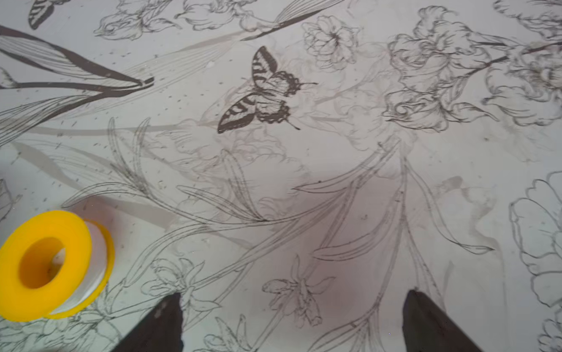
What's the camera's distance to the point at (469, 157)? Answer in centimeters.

21.3 centimeters

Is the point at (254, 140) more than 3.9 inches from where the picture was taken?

yep

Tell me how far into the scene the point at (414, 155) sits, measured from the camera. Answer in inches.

8.5 inches

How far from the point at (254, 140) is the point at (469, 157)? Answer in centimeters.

16.8 centimeters

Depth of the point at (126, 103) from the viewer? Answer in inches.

9.6 inches

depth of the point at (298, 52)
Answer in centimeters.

25.5 centimeters

